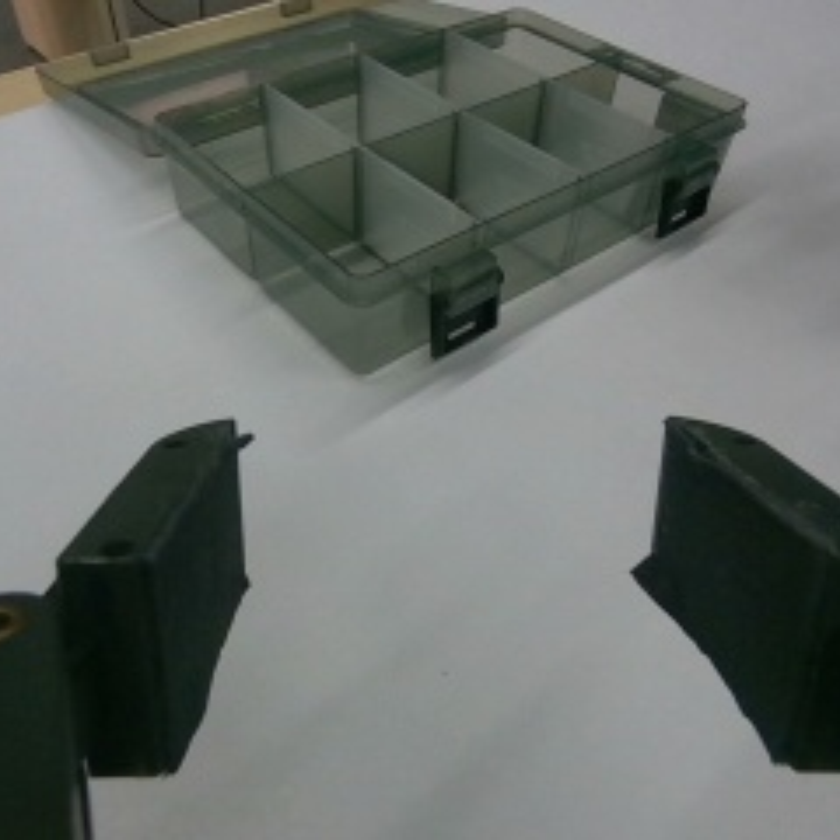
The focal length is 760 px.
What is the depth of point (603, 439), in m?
0.235
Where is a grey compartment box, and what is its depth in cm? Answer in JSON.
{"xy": [533, 166], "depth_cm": 27.2}
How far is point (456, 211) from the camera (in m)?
0.241
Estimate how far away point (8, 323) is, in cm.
26.2
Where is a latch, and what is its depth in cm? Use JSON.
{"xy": [467, 281], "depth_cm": 23.5}
